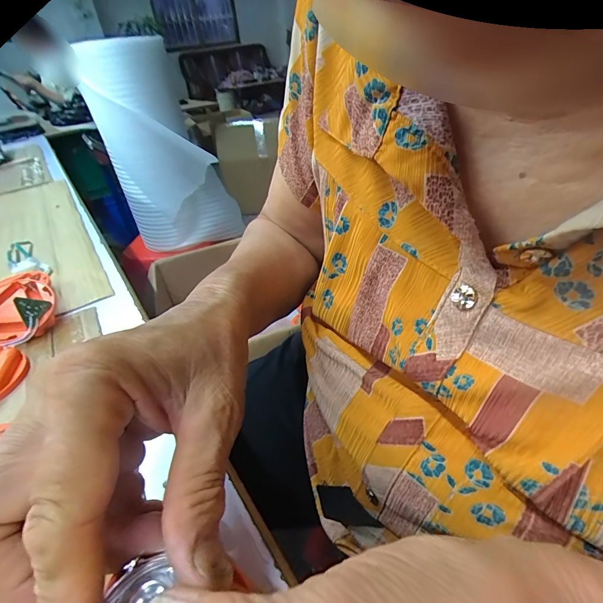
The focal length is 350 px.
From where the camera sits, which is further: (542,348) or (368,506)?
(368,506)

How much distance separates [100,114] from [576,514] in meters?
1.13

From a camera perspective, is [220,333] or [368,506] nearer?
[220,333]

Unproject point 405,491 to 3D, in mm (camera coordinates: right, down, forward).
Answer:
(64, 117, 218)

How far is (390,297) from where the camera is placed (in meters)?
0.21

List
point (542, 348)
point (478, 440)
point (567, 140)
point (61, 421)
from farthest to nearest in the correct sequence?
1. point (478, 440)
2. point (542, 348)
3. point (567, 140)
4. point (61, 421)

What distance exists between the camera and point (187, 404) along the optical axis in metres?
0.14

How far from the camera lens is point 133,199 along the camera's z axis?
0.97m

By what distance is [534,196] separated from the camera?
0.498ft

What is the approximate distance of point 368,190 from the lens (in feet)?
0.73

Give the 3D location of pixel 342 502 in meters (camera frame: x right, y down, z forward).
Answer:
(0.033, 0.161, 0.283)

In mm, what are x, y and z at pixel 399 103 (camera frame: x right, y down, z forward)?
(45, -92, 165)

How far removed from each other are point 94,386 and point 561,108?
0.20 metres

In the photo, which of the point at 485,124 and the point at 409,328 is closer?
the point at 485,124

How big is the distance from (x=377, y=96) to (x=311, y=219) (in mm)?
168

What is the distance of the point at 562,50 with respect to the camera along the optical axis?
0.13 metres

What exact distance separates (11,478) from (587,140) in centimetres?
23.5

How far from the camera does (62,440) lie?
113mm

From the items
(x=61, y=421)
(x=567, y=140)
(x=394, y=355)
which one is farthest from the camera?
(x=394, y=355)

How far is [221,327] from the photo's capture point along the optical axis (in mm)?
166

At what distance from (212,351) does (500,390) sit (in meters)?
0.13

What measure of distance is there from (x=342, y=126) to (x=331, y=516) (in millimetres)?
293

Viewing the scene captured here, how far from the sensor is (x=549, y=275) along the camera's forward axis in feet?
0.49
